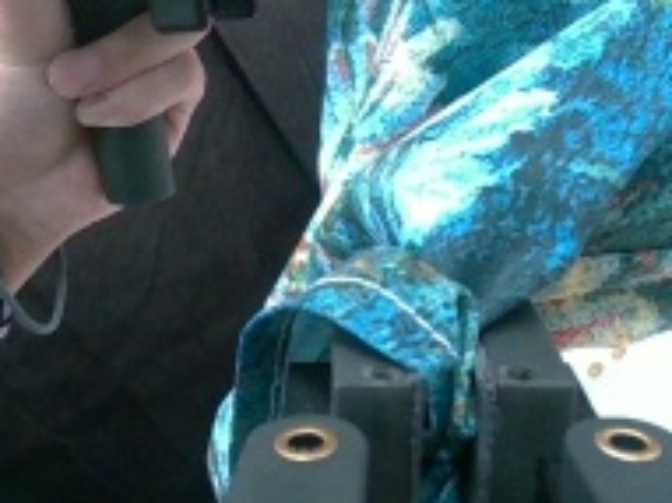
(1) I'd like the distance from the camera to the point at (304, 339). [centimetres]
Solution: 10.0
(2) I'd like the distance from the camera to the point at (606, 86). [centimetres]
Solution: 9.5
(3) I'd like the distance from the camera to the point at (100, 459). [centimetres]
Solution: 101.1
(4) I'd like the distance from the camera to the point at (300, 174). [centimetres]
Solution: 102.2
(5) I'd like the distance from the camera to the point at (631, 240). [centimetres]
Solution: 11.8
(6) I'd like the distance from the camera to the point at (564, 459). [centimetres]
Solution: 7.1
